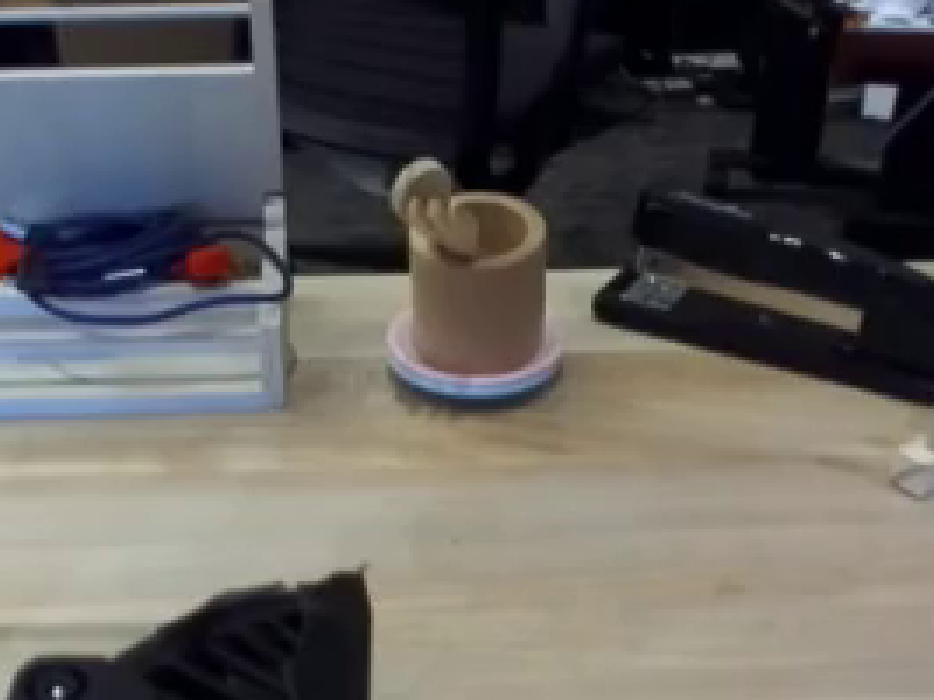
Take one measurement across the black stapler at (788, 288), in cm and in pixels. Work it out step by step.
Physical size ≈ 5.9 cm
Edge pixels: (768, 363), (803, 235)
Apparent size = √((803 − 768)² + (363 − 235)²) = 133 px
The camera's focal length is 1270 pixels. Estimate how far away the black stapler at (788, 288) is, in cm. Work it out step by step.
Depth = focal length × physical size / apparent size = 1270 × 5.9 / 133 = 56.3 cm
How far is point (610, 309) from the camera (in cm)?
61.0
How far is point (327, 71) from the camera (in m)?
1.970
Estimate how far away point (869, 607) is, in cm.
44.5
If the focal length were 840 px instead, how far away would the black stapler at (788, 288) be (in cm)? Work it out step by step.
Depth = focal length × physical size / apparent size = 840 × 5.9 / 133 = 37.3 cm
